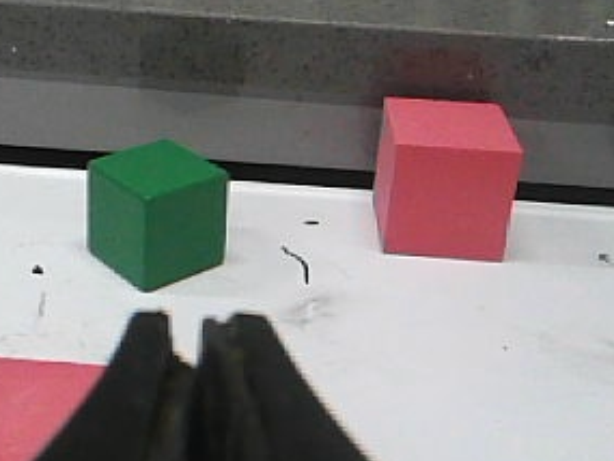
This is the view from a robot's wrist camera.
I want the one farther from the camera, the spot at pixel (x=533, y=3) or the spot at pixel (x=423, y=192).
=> spot at pixel (x=533, y=3)
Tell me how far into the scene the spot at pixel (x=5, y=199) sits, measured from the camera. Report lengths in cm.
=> 54.4
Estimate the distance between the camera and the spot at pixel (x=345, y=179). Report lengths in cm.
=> 59.5
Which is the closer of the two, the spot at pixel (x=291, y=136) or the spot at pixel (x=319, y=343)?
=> spot at pixel (x=319, y=343)
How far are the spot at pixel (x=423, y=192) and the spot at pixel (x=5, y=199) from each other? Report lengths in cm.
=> 21.6
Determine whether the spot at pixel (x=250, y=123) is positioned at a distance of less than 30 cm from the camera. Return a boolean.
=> False
